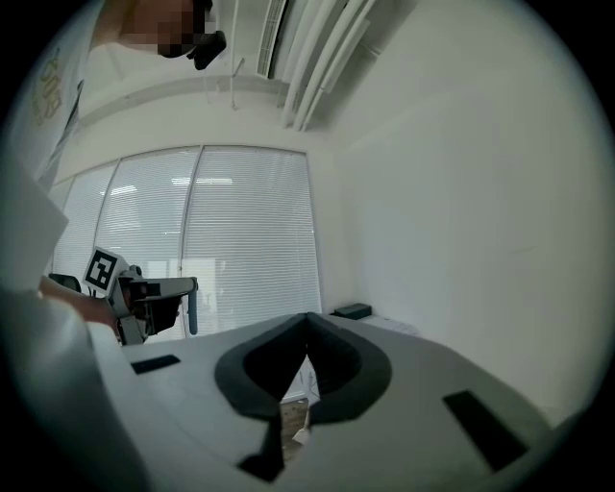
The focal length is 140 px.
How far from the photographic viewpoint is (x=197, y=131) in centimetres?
107.2

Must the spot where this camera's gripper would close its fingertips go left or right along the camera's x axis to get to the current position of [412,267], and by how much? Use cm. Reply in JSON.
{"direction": "right", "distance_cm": 56.8}

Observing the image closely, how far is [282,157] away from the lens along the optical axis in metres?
1.30

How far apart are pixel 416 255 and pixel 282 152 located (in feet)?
4.73

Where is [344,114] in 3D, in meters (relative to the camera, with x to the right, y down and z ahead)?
(0.363, -1.292, 1.146)

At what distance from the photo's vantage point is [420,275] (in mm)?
630

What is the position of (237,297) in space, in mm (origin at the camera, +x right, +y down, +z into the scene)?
(-511, 389, 964)

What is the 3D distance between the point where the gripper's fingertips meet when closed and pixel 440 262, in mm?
751

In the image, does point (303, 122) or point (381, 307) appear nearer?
point (381, 307)

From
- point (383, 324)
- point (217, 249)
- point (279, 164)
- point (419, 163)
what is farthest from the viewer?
point (279, 164)

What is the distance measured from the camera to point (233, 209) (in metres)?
1.07

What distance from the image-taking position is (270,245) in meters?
1.12

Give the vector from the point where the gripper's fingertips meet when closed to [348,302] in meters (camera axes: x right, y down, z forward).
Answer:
(0.353, 0.448, 1.071)

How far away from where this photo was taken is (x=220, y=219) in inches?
40.42

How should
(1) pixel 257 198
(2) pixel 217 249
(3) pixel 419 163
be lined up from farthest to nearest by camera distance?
(1) pixel 257 198
(2) pixel 217 249
(3) pixel 419 163

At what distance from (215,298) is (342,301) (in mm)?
994

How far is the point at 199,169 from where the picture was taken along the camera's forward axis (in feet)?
3.38

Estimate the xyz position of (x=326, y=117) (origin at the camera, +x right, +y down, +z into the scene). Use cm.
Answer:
(23.0, -160.5, 149.5)

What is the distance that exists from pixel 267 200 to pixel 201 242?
627mm

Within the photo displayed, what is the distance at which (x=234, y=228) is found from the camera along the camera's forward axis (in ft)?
3.45

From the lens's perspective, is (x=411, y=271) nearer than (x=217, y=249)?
Yes

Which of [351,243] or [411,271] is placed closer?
[411,271]

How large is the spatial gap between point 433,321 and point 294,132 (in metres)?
2.02

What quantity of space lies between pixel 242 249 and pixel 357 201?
97.5 cm

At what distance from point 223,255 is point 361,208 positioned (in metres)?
1.10

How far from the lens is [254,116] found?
129.5 centimetres

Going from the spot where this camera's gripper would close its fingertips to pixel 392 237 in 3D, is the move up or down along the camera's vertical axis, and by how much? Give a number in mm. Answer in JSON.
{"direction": "up", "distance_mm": 91}
